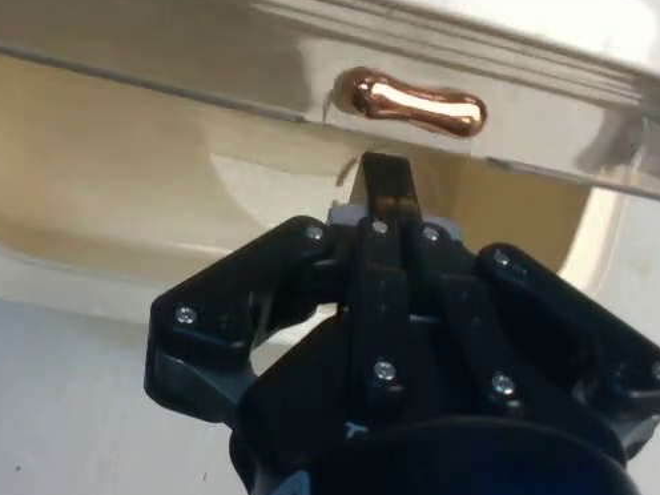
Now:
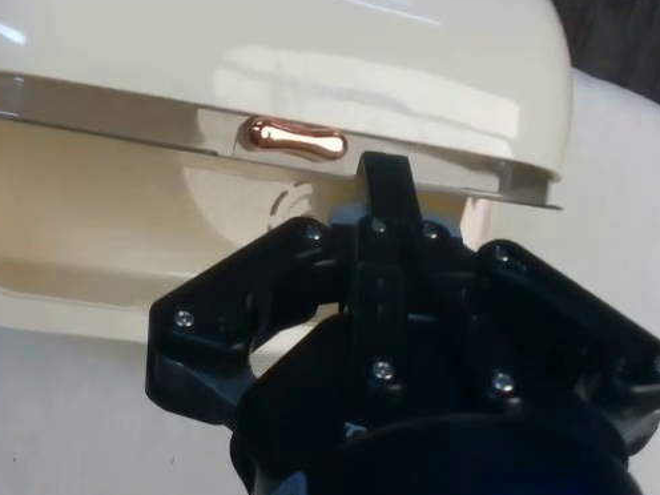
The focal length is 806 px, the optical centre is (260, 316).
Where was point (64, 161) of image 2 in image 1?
[89, 108]
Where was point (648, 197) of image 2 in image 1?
out of view
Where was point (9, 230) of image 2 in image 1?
[22, 188]
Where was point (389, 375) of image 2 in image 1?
moved
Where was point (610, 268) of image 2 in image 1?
out of view
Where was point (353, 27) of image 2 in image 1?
out of view
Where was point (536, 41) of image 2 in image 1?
out of view
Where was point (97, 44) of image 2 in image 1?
out of view
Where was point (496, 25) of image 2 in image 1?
out of view
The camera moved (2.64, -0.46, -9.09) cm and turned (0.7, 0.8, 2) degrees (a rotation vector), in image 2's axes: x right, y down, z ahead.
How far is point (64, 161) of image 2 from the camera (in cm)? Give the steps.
Same point in image 1: (89, 108)
Lens distortion: small
Corrected for the turn = (89, 108) rotated by (-0.7, -0.8, -2) degrees = (71, 124)
Parallax in y = 124 - 161 = -37 px
Pixels from centre = 124 - 316 = -192 px
Depth = (focal length × move down - pixels from centre × move ahead) / parallax = (806 × (-0.46) - (-192) × (-9.09)) / (-37) = (-370.76 - 1745.28) / (-37) = -2116.04 / (-37) = 57.2 cm
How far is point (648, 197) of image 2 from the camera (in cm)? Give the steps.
Same point in image 1: out of view, so can't triangulate
Estimated depth ≈ 70.2 cm
